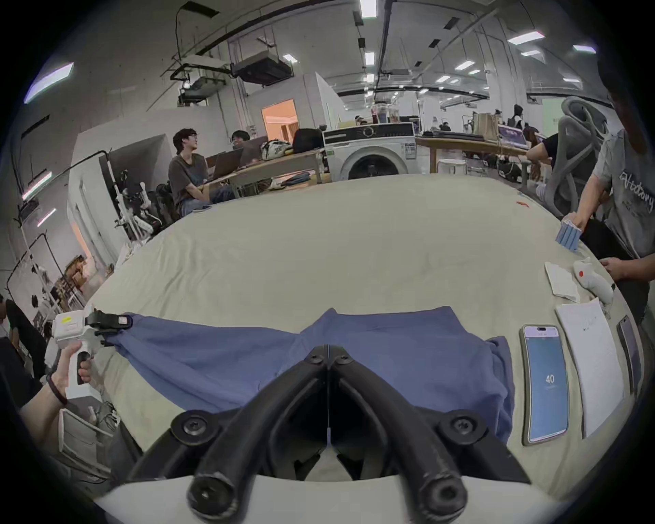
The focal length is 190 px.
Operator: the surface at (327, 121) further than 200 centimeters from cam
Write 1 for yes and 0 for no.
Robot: 1
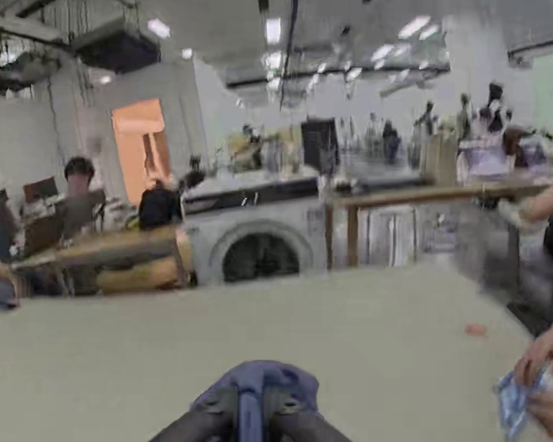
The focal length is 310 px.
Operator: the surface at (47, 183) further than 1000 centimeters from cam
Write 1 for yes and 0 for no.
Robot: 0
